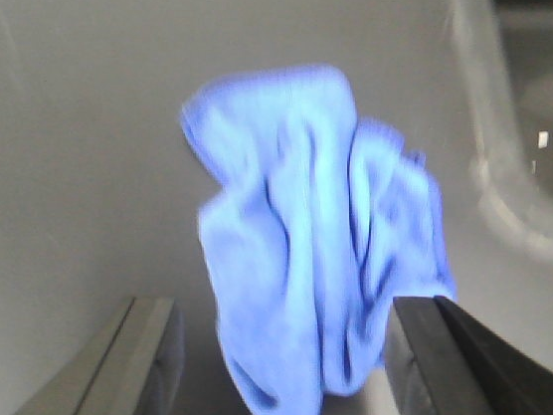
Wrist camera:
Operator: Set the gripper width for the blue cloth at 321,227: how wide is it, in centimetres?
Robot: 11.4
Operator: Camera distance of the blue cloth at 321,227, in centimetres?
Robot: 20.8
